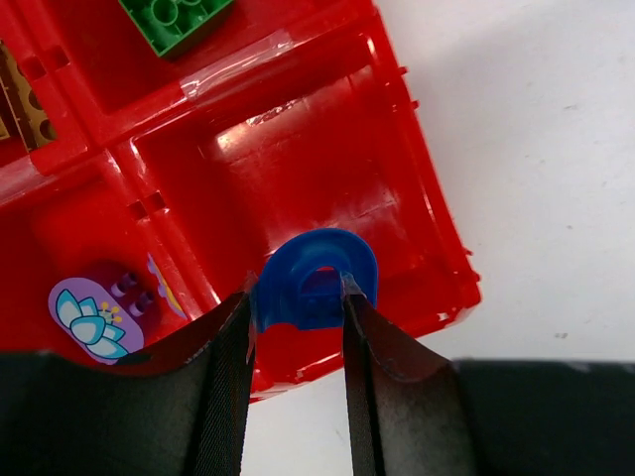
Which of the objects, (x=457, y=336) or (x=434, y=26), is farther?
(x=457, y=336)

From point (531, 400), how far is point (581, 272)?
28.9cm

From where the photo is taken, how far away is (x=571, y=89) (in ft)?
0.757

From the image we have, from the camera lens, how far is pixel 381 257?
0.257 m

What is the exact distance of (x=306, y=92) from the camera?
224 mm

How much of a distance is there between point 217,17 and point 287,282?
141mm

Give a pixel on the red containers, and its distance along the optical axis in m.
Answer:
(327, 169), 0.238 m

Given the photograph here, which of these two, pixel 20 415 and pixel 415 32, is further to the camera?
pixel 415 32

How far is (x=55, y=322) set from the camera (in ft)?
0.765

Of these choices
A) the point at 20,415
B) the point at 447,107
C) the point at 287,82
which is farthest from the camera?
the point at 447,107

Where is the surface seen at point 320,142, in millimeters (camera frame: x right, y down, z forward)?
(3, -59, 233)

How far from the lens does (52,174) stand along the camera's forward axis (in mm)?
155

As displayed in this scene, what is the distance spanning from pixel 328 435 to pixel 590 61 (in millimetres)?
311

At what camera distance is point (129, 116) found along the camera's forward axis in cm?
14.9

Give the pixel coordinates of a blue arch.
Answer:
(319, 270)

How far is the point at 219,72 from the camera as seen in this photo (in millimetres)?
144

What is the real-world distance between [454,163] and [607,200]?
0.353ft

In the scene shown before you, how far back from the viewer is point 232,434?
10.0cm

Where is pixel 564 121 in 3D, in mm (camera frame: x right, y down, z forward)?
(153, -73, 236)
